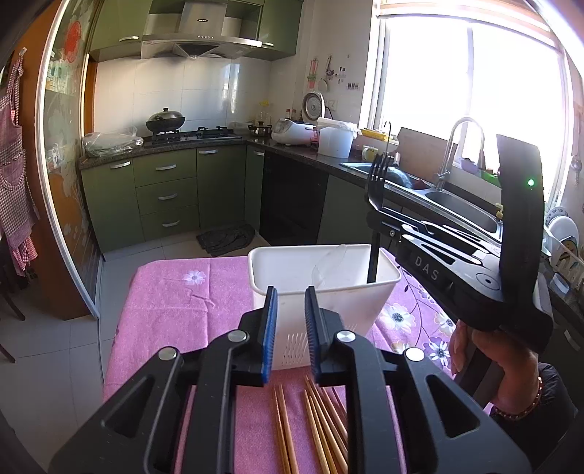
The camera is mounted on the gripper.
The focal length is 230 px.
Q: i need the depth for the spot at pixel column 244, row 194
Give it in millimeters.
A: Its depth is about 1821 mm.
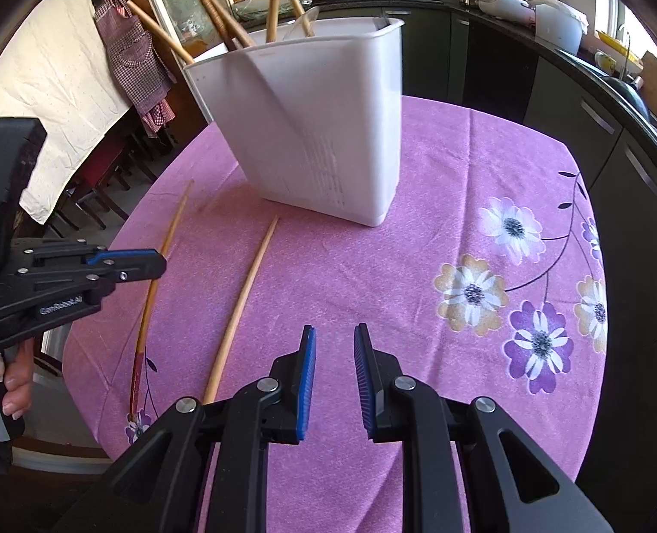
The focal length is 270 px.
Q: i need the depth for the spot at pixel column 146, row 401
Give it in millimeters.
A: Its depth is about 176 mm.
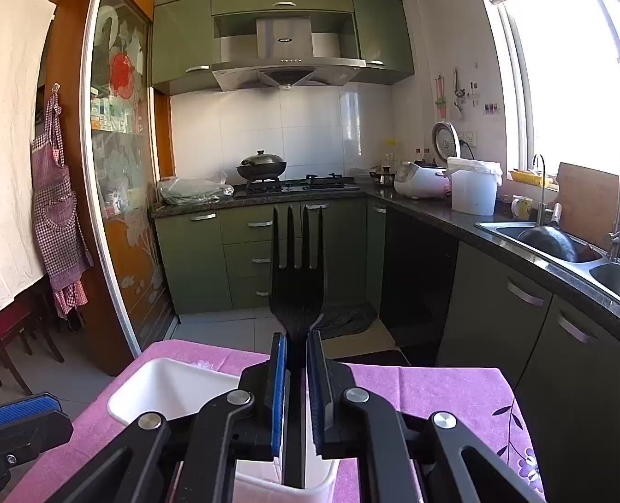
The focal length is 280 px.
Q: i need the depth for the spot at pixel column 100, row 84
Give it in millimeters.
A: Its depth is about 869 mm.
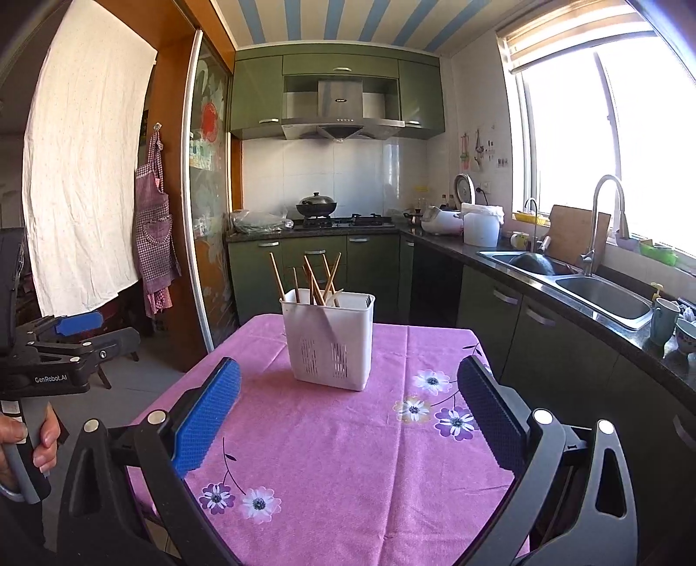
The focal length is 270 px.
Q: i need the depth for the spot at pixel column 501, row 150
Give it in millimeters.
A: Its depth is about 1353 mm.
